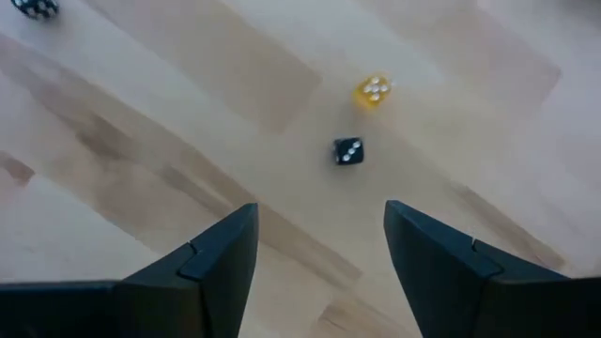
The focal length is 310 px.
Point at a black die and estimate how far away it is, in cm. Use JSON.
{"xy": [347, 151], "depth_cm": 15.8}
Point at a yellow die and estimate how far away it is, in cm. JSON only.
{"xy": [373, 91], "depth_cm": 16.3}
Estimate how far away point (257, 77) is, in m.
0.167
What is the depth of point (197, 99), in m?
0.165
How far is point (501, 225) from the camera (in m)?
0.178
